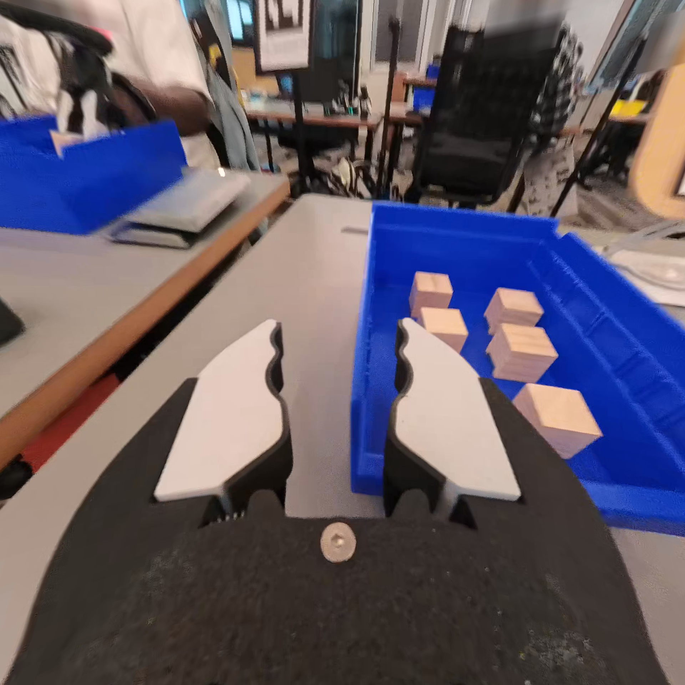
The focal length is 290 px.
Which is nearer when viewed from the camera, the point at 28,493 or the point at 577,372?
the point at 28,493

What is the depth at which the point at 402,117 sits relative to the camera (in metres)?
1.793

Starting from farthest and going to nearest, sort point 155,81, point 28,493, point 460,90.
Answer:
point 460,90 > point 155,81 > point 28,493

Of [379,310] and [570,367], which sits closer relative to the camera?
[570,367]

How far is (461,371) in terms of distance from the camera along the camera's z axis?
9.3 centimetres

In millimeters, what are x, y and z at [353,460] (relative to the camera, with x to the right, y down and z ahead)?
(6, 66, 162)

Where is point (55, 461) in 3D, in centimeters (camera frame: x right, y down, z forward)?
(-20.6, 8.5, 20.6)

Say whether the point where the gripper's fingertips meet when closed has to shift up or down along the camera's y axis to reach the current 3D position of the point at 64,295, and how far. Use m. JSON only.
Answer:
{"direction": "up", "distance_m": 0.040}

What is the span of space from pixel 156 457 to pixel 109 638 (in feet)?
0.108

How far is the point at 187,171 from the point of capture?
0.570 metres

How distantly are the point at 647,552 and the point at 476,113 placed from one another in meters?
1.772

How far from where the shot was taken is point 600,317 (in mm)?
242

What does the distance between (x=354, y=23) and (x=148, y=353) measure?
16.095 ft

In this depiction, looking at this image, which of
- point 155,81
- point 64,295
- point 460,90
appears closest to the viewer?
point 64,295

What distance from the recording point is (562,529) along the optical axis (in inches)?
2.13

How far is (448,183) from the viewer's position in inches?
64.61

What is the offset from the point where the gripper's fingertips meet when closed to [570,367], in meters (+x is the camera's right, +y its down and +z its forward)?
(0.211, 0.033, 0.121)

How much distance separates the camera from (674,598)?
16.8 cm

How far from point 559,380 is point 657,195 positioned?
0.245 metres

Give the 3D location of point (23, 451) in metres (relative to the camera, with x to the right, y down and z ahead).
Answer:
(-0.261, 0.089, 0.236)

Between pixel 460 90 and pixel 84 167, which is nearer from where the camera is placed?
pixel 84 167

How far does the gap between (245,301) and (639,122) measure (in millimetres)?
5171

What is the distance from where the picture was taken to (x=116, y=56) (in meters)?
0.689

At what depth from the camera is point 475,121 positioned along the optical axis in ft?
4.608

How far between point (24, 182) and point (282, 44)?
81.1cm

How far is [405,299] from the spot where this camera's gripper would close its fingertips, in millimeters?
246

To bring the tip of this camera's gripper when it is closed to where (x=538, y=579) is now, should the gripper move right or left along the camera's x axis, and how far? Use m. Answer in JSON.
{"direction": "right", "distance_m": 0.032}
